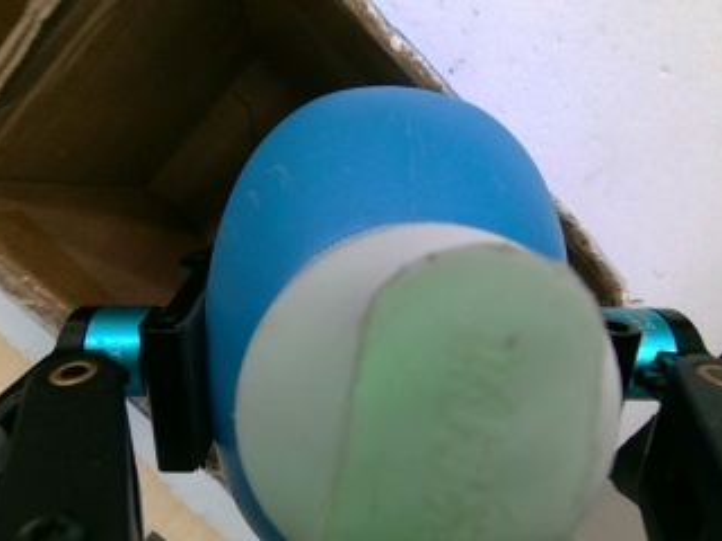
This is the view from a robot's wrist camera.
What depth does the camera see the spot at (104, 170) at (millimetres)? 185 millimeters.
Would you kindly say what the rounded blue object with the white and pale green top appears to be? It appears to be a plastic bottle with a cap.
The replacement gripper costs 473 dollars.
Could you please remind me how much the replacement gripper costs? 473 dollars
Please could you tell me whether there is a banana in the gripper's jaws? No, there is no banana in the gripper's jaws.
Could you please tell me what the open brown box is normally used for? It is normally used for storing or carrying things.
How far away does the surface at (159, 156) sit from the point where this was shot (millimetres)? 235 millimeters.
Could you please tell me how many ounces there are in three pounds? There are 48 ounces in three pounds.
